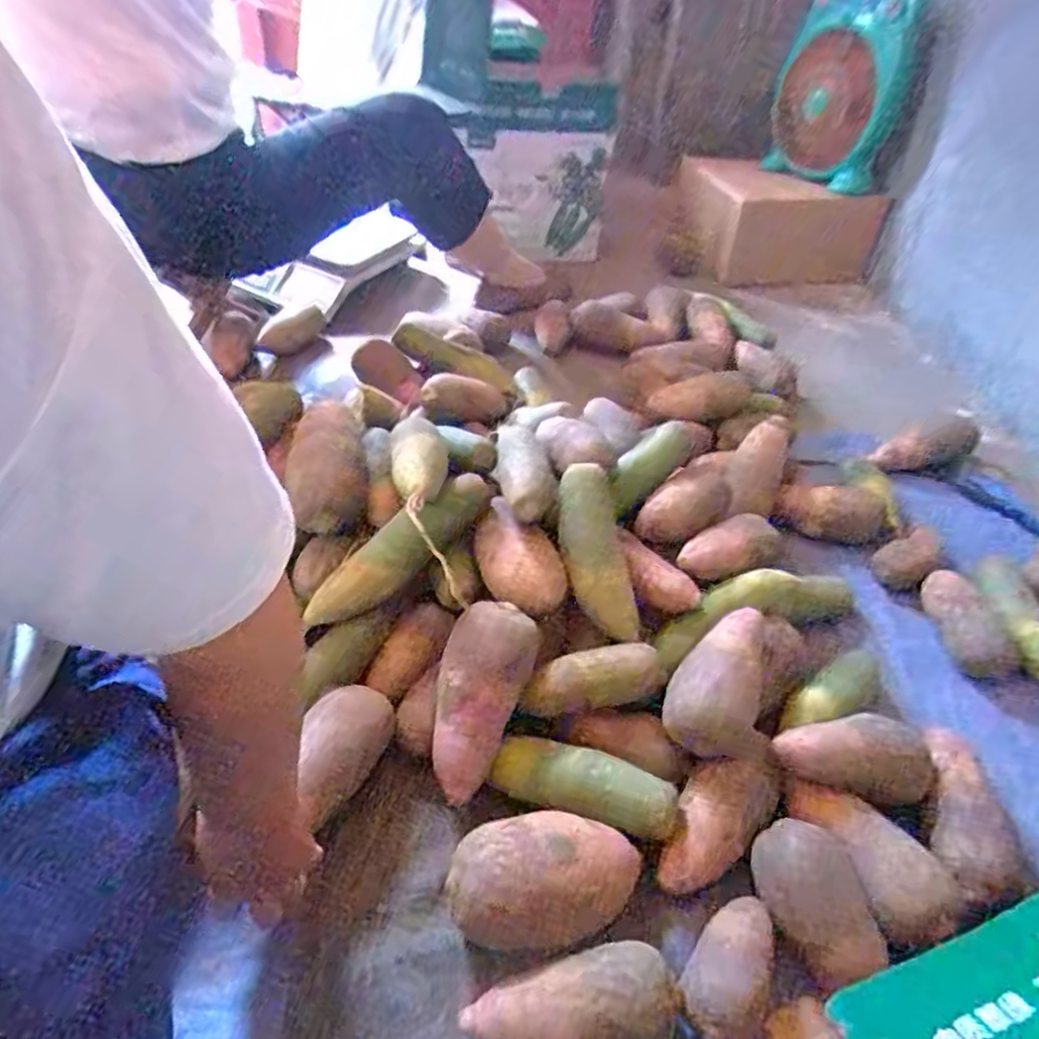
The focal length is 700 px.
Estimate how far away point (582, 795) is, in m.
0.603
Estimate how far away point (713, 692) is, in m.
0.635
